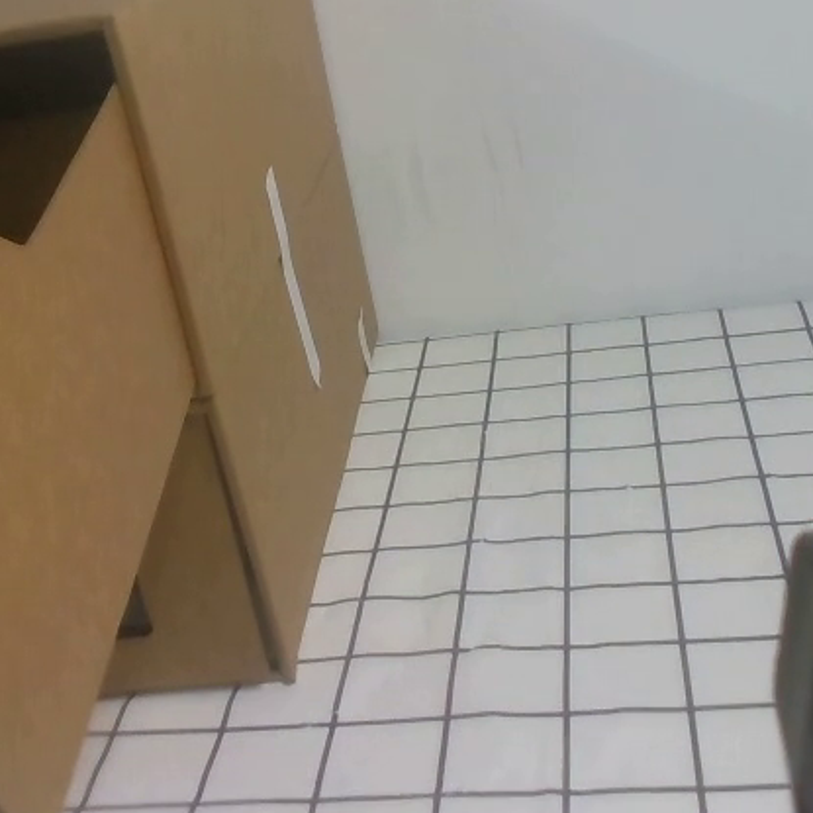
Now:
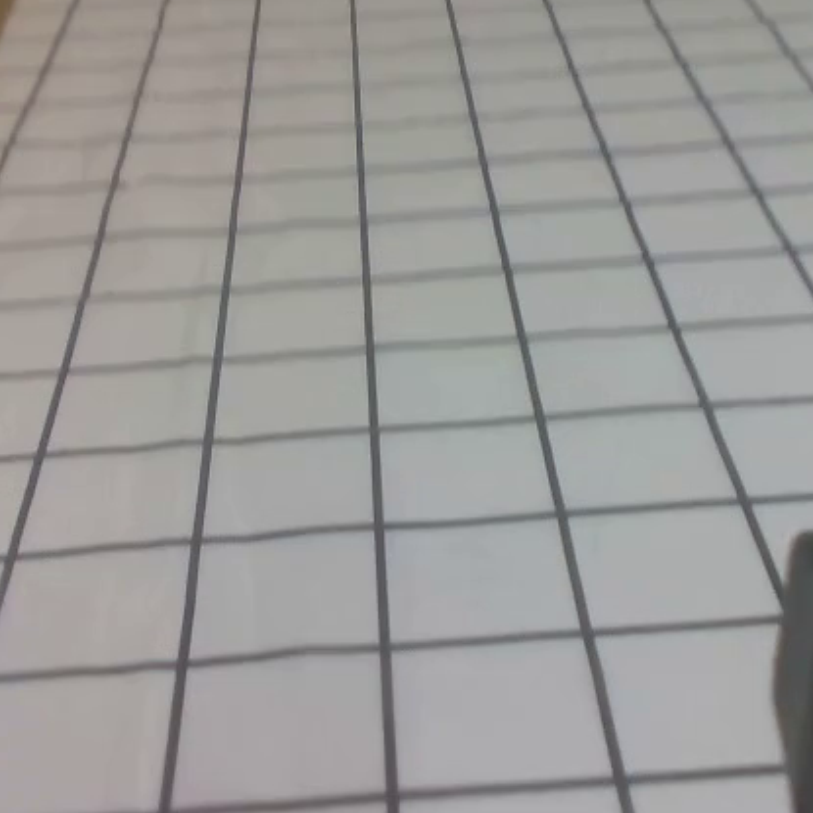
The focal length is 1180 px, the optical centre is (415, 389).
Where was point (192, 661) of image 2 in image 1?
out of view
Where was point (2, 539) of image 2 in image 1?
out of view
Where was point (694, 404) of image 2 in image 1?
out of view
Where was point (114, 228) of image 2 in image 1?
[461, 700]
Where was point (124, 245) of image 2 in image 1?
[472, 722]
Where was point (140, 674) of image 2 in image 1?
out of view
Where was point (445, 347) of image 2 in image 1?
out of view
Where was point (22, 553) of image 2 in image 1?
out of view
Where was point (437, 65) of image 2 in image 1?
[748, 505]
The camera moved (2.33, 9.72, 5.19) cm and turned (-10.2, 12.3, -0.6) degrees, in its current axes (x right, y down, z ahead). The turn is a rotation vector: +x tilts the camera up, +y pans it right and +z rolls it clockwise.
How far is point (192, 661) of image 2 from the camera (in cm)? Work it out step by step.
Same point in image 1: out of view, so can't triangulate
Estimated depth: about 27.8 cm
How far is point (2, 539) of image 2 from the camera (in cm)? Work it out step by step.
Same point in image 1: out of view, so can't triangulate
Estimated depth: about 31.2 cm
